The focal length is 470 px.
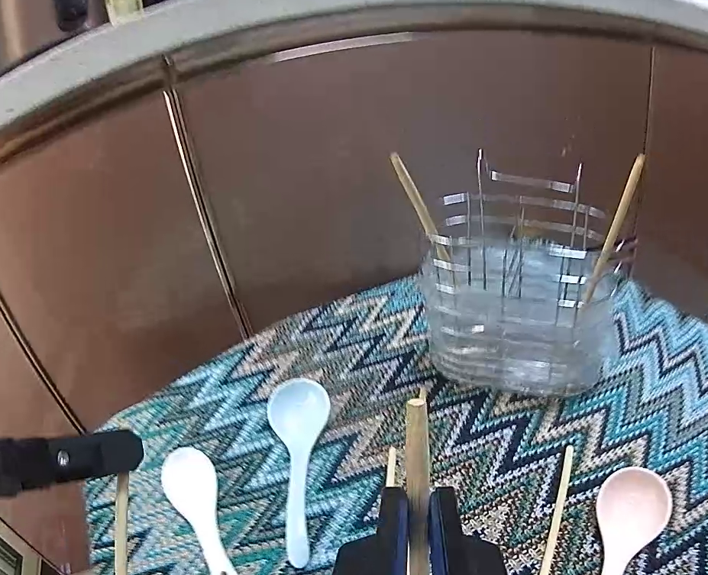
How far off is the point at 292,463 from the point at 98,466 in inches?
7.12

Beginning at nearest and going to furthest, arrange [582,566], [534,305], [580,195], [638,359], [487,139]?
[582,566], [534,305], [638,359], [487,139], [580,195]

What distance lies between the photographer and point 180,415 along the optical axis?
0.39m

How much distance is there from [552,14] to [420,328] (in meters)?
0.39

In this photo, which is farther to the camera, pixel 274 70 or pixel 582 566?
pixel 274 70

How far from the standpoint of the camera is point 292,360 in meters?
0.43

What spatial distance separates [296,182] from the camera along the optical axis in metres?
0.47

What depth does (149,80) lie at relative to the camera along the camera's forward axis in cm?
37.4

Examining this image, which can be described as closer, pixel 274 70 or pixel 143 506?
pixel 143 506

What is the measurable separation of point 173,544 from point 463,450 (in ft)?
0.73

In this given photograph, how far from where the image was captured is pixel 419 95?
0.45m

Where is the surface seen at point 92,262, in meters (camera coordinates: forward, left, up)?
(0.435, 0.271, 0.038)

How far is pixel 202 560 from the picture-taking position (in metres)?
0.27

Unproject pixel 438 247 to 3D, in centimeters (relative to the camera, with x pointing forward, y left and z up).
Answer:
(32.0, -5.7, 2.8)

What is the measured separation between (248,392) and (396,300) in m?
0.17

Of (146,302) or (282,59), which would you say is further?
(146,302)

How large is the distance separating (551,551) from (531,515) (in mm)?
32

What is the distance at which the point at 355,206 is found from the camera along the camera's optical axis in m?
0.49

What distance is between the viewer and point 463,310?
0.33 m

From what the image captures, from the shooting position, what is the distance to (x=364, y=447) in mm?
329

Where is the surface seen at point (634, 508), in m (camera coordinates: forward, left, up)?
(0.225, -0.170, -0.129)

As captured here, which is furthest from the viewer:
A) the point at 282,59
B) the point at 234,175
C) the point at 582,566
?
the point at 234,175

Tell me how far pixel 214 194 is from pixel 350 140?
0.469ft
